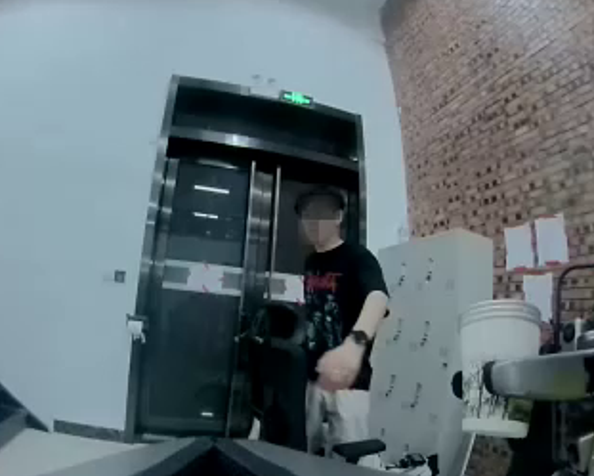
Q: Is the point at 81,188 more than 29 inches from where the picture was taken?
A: Yes.
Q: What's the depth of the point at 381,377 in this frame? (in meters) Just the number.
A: 2.114
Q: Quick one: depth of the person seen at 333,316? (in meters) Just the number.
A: 1.194
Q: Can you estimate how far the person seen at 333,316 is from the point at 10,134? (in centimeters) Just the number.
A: 279.7
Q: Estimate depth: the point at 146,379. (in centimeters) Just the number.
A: 180.4
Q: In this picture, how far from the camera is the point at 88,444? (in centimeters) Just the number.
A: 131.7
